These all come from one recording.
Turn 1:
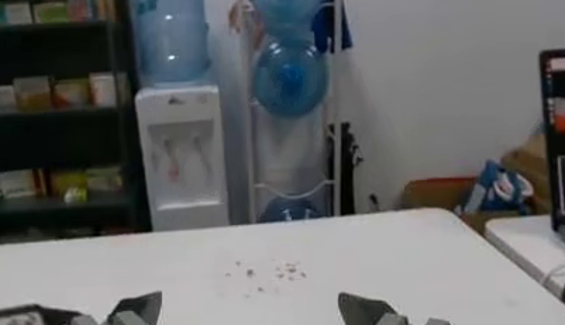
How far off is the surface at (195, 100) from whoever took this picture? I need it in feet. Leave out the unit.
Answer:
5.3
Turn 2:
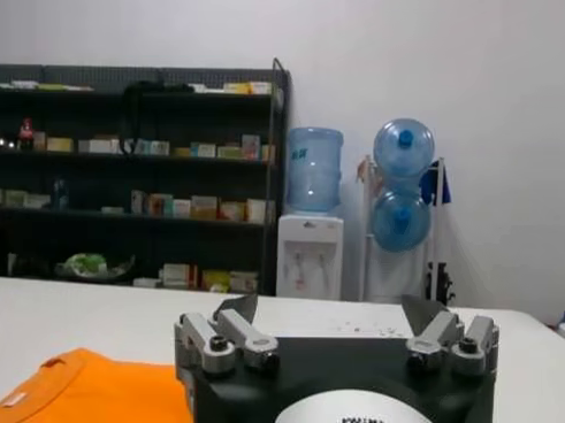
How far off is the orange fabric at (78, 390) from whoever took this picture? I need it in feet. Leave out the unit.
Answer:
1.3
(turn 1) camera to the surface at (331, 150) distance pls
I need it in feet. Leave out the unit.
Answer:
6.5
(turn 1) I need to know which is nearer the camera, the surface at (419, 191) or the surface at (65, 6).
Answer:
surface at (65, 6)
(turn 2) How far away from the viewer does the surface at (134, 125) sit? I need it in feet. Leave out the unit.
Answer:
6.2
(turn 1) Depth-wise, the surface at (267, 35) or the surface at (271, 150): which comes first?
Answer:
surface at (267, 35)
